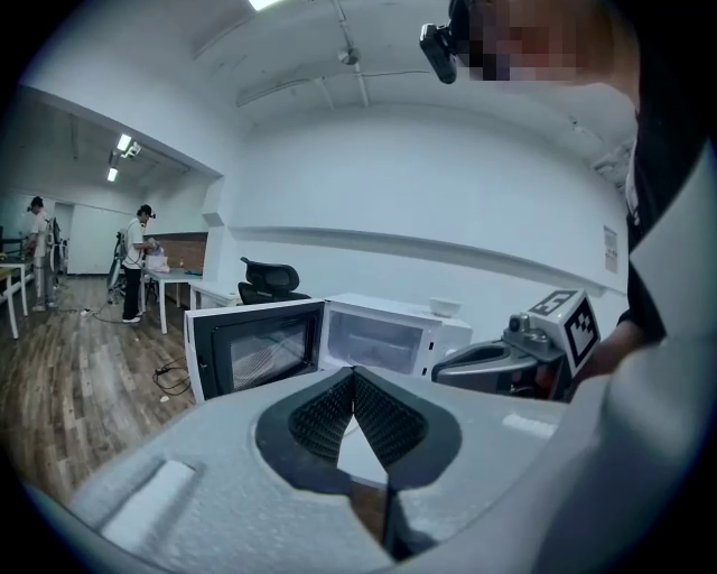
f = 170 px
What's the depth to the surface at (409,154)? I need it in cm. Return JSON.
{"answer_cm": 136}

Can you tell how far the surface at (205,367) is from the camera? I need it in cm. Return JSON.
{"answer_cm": 21}

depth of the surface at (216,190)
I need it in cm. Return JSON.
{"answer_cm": 171}

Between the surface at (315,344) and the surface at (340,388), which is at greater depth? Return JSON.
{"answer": "surface at (315,344)"}

